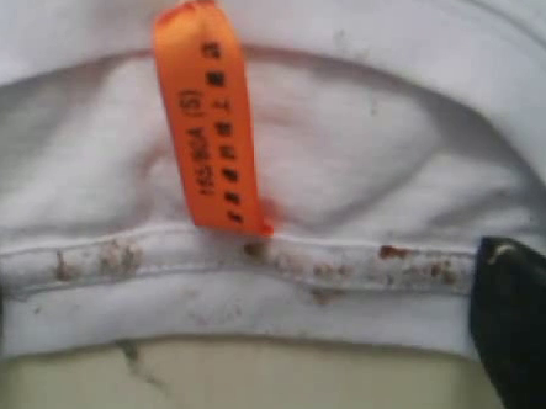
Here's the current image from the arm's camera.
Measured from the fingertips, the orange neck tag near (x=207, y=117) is 40 mm away.
